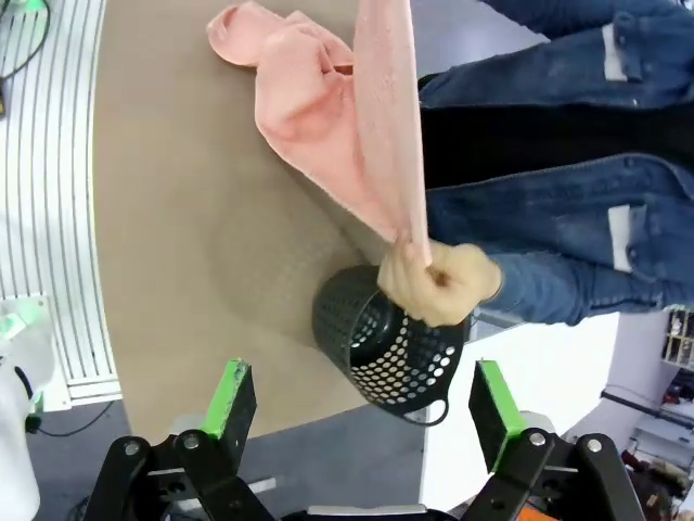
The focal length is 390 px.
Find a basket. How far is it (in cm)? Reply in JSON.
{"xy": [374, 342], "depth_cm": 80.5}
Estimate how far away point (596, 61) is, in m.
0.451
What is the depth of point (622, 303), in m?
0.516
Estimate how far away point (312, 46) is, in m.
0.531
